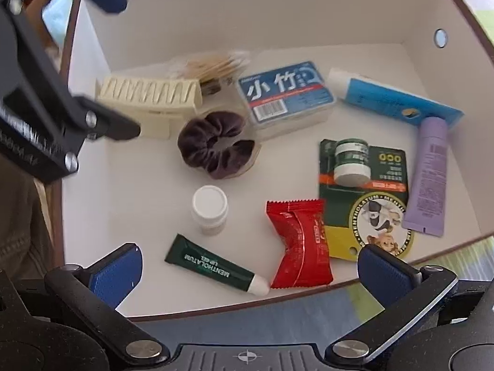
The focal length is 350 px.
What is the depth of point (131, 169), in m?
0.297
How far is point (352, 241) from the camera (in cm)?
27.7
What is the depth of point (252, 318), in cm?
25.5
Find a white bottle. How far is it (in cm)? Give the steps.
Location: (209, 207)
Edges: (191, 210), (228, 210)
Apparent span = 228 - 191 = 37 px
Real span ~ 2.5 cm
Depth = focal length * real span / apparent span = 350 * 2.5 / 37 = 23.6 cm
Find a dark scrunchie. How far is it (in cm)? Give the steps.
Location: (211, 139)
Edges: (203, 116), (231, 177)
Apparent span = sqrt((231 - 203)**2 + (177 - 116)**2) = 67 px
Real span ~ 5.3 cm
Depth = focal length * real span / apparent span = 350 * 5.3 / 67 = 27.7 cm
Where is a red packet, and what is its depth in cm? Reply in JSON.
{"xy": [300, 242], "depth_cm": 24.9}
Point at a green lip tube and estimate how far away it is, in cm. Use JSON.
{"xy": [210, 263], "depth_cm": 25.7}
